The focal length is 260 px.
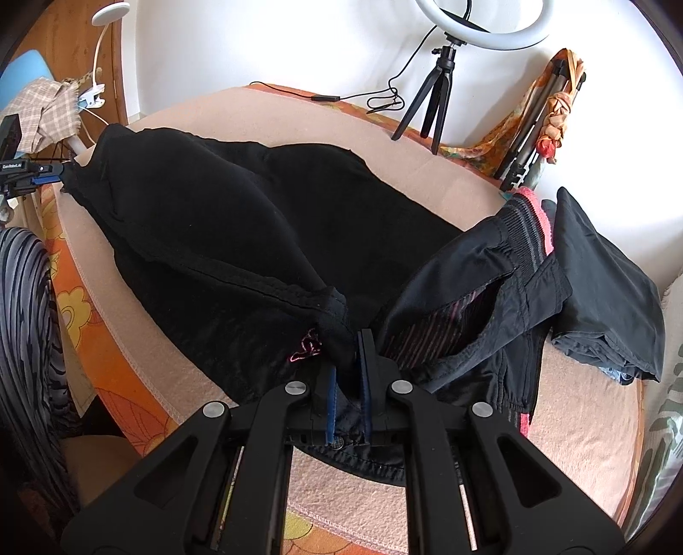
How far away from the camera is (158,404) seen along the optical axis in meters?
0.13

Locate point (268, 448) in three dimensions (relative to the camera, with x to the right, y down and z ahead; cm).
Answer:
(-1.8, 4.4, 5.4)

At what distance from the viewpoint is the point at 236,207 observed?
18.5 cm

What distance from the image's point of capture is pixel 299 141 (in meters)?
0.36

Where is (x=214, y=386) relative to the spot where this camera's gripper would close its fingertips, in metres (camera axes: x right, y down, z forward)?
(-0.083, 0.038, 0.017)

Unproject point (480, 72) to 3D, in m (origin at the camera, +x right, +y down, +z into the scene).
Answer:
(0.266, -0.380, 0.345)

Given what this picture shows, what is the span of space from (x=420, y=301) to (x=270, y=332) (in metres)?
0.09

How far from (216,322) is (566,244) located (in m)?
0.39

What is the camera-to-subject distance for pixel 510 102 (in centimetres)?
35.1

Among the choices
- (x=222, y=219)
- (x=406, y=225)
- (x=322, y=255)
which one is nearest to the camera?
(x=222, y=219)

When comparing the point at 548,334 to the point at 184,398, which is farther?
the point at 548,334

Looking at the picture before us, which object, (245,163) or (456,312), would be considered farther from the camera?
(245,163)

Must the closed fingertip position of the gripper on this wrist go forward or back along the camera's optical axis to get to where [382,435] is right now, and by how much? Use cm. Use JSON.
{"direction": "back", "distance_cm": 6.4}

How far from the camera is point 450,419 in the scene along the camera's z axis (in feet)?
0.22

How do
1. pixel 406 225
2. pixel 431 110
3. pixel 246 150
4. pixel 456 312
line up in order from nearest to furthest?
pixel 456 312 → pixel 406 225 → pixel 246 150 → pixel 431 110

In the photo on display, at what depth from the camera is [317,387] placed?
7.9 cm

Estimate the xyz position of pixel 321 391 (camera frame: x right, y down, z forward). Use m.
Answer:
(-0.006, 0.038, 0.078)

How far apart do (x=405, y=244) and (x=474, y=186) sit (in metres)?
0.25

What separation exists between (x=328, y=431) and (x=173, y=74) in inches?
50.85

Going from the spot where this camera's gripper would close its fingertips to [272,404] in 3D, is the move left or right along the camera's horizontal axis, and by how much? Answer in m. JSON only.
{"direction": "left", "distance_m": 0.022}

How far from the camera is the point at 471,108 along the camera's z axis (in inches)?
16.00

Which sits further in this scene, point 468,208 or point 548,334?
point 468,208

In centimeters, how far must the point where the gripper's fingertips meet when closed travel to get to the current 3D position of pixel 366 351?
3.2

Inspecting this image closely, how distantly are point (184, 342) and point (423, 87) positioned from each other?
1.570 feet

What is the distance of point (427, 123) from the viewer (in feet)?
1.46

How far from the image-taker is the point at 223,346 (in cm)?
15.2

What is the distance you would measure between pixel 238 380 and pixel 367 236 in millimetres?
162
